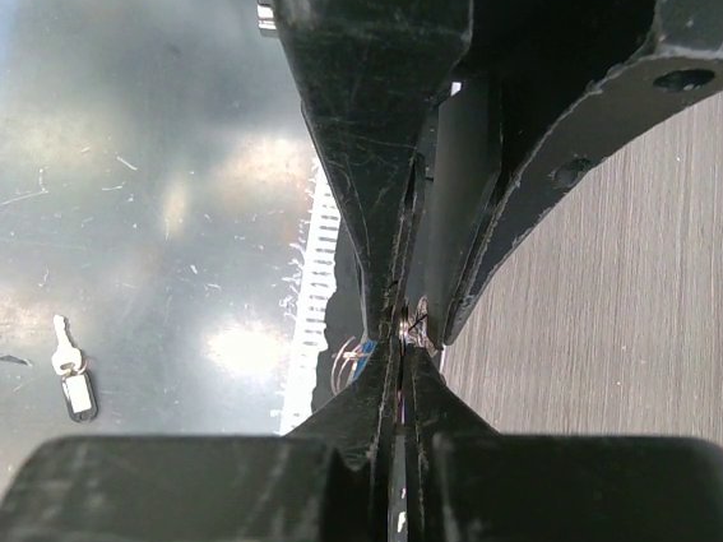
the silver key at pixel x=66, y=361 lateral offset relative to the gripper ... 12.0 in to the left
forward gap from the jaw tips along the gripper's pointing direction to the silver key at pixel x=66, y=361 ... 6.1 in
